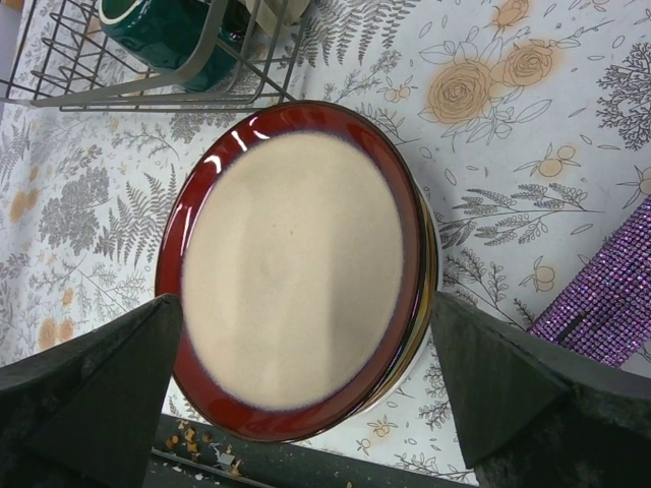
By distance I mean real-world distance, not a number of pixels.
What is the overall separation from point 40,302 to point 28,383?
21.29 inches

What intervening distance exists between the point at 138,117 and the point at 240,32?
19.5 cm

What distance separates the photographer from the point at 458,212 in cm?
27.2

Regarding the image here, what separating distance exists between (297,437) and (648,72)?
262 mm

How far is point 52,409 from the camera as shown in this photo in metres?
0.07

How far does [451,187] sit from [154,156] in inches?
12.33

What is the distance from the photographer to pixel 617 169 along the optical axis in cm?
23.4

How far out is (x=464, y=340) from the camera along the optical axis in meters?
0.12

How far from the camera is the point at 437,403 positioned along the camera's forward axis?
257 millimetres

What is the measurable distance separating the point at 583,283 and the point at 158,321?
18.3 centimetres

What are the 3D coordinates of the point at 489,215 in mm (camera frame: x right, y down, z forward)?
(96, -17, 262)

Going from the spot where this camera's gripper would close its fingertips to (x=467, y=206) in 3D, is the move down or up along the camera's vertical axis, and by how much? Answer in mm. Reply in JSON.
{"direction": "up", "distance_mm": 42}

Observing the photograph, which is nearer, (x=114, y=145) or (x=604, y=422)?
(x=604, y=422)

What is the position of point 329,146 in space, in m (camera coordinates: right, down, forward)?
(0.002, -0.058, 0.266)

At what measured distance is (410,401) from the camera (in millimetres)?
265

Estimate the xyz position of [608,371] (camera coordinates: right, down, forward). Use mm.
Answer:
(53, 24, 83)

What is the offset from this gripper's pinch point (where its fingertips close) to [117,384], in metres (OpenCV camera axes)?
(-0.041, 0.012, -0.051)

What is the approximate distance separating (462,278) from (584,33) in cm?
15.5

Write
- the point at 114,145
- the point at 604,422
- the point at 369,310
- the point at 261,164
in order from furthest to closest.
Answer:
1. the point at 114,145
2. the point at 261,164
3. the point at 369,310
4. the point at 604,422

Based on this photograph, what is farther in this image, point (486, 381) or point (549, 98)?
point (549, 98)

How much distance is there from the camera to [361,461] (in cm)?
28.3

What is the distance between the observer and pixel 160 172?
1.438 ft

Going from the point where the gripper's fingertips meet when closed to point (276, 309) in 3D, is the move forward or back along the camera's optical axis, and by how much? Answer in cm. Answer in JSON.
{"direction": "forward", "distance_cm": 11.6}

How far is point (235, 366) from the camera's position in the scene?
0.27 meters

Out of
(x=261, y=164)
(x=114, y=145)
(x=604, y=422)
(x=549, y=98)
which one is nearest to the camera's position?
(x=604, y=422)

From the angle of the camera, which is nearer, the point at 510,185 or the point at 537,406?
the point at 537,406

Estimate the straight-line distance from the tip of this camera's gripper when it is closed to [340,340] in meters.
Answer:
0.10
